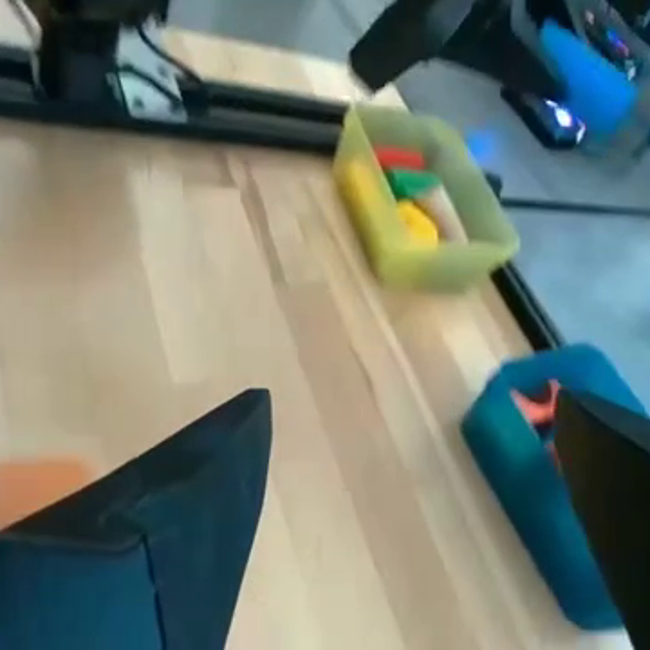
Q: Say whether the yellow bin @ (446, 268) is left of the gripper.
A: no
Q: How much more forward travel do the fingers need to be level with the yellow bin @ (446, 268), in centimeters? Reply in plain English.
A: Still 40.3 centimeters.
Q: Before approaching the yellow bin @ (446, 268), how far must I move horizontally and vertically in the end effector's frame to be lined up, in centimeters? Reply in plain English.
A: Move 7.2 centimeters to the right and 8.2 centimeters down.
